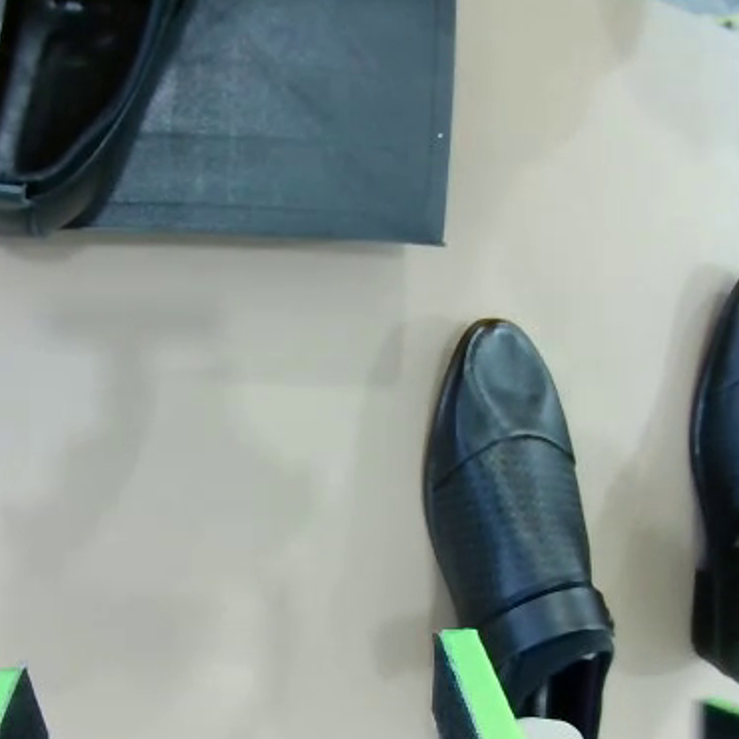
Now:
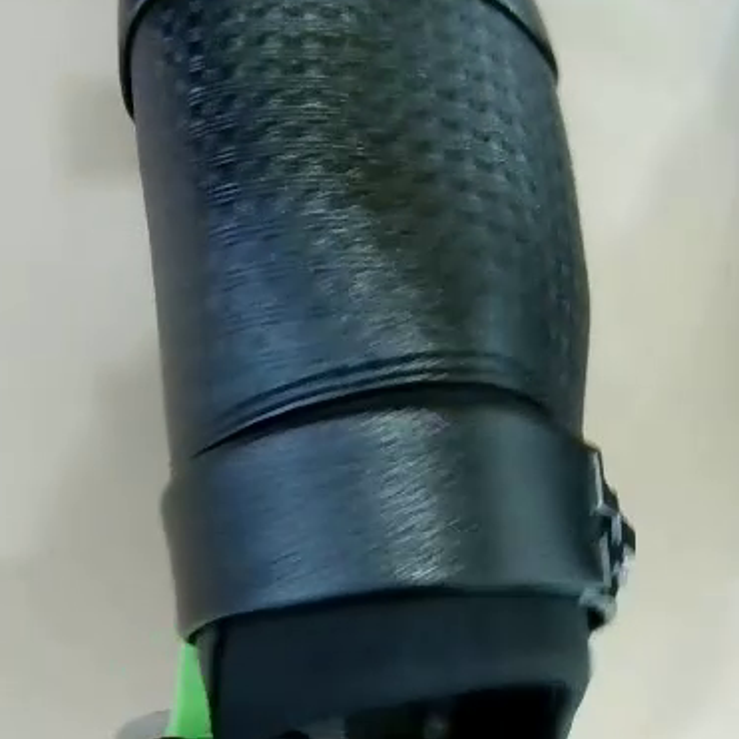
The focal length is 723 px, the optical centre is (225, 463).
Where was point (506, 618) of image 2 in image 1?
[574, 647]
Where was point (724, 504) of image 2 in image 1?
[640, 637]
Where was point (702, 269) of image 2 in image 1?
[626, 531]
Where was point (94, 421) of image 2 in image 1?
[386, 603]
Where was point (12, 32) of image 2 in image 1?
[375, 435]
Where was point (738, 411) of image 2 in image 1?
[644, 592]
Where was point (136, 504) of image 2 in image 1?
[396, 640]
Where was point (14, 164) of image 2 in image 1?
[370, 492]
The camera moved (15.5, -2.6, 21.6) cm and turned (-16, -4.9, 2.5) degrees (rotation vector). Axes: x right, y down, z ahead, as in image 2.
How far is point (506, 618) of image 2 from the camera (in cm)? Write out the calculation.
Same point in image 1: (574, 647)
Lens distortion: too large to triangulate
Depth ~ 8.4 cm
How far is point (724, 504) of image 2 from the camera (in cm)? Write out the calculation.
Same point in image 1: (640, 637)
Lens distortion: too large to triangulate
Depth ~ 19.1 cm
